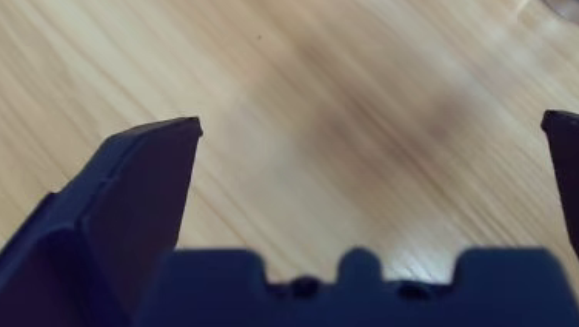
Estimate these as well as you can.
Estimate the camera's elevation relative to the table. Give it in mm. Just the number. 222
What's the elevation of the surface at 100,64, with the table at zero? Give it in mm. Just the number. 0
